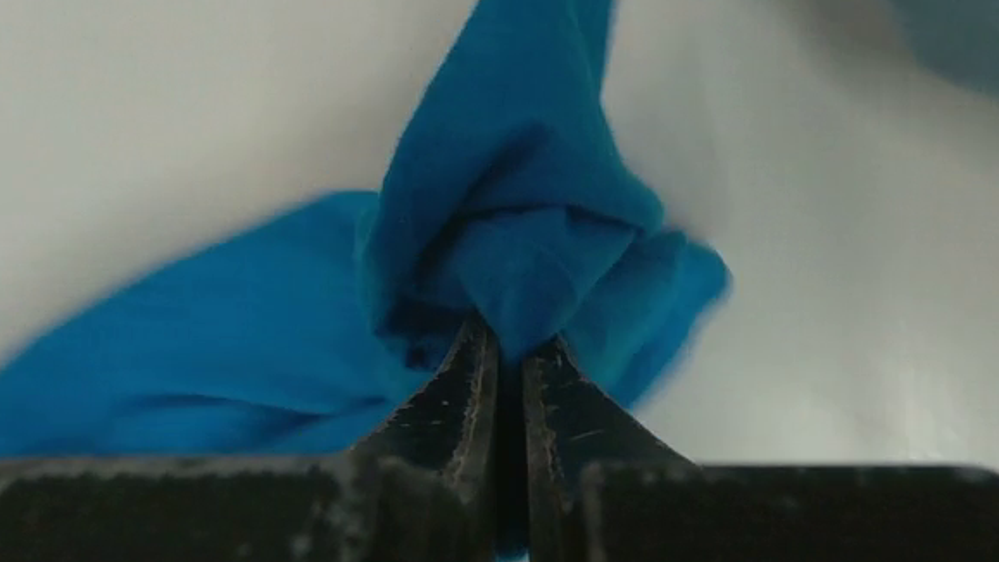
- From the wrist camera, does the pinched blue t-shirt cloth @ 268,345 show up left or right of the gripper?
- Left
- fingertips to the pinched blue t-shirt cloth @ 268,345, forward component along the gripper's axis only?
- 72 mm
